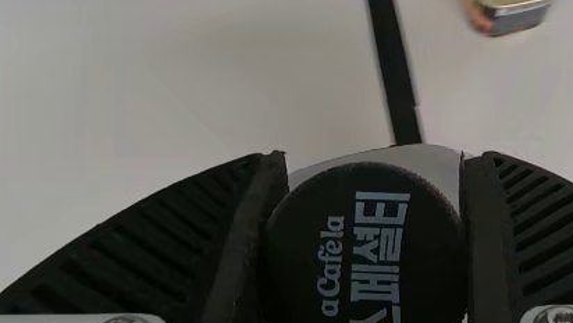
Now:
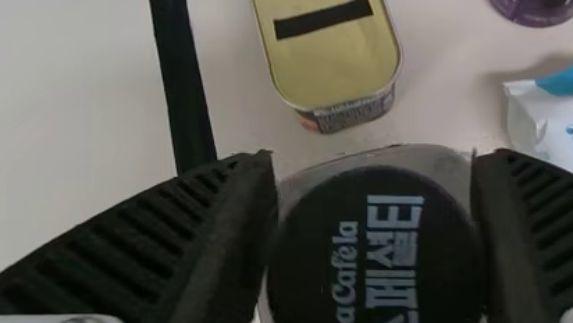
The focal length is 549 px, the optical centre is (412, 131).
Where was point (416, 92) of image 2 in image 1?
[562, 10]
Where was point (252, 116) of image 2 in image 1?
[433, 22]
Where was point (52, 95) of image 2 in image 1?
[279, 0]
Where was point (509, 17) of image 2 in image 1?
out of view
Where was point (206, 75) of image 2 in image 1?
out of view
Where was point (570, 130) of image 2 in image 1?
out of view
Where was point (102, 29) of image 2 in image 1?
out of view
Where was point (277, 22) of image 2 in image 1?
out of view
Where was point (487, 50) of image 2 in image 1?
out of view
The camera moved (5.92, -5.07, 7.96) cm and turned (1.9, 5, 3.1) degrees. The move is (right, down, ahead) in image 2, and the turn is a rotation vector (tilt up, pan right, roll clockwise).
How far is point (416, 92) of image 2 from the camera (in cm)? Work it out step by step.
Match in image 1: (562, 10)
Lens distortion: small
Corrected for the turn = (562, 10) rotated by (-1.9, -5, -3.1) degrees = (505, 25)
Parallax in x = 505 - 416 = 89 px
Pixels from centre = 505 - 412 = 93 px
Depth = (focal length * move right - pixels from centre * move ahead) / parallax = (549 * 5.92 - 93 * 7.96) / 89 = (3250.08 - 740.28) / 89 = 2509.8 / 89 = 28.2 cm
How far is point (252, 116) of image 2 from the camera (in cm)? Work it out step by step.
Match in image 1: (433, 22)
Lens distortion: small
Corrected for the turn = (433, 22) rotated by (-1.9, -5, -3.1) degrees = (380, 41)
Parallax in x = 380 - 252 = 128 px
Pixels from centre = 380 - 412 = -32 px
Depth = (focal length * move right - pixels from centre * move ahead) / parallax = (549 * 5.92 - (-32) * 7.96) / 128 = (3250.08 - (-254.72)) / 128 = 3504.8 / 128 = 27.4 cm
